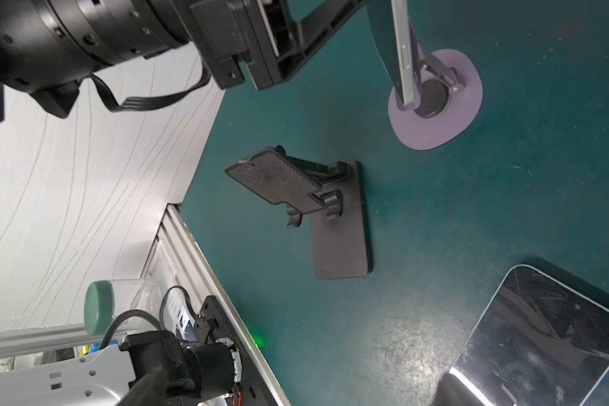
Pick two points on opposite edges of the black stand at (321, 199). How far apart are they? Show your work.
Actual size ~ 9.5 cm
Opposite edges: (289, 228), (359, 167)
Size in pixels = sqrt((359 - 289)**2 + (228 - 167)**2) = 93 px
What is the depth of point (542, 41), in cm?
25.2
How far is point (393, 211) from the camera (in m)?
0.32
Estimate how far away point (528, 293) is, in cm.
23.5
